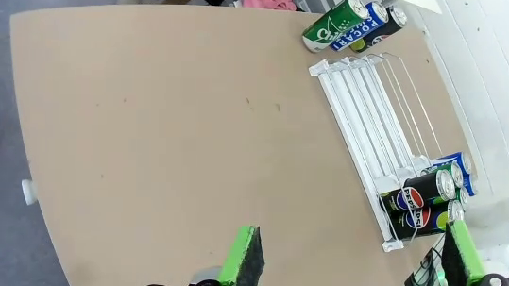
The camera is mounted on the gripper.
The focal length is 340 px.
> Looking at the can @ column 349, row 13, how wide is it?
Close to 0.045 m.
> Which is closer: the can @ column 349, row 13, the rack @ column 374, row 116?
I'd say the can.
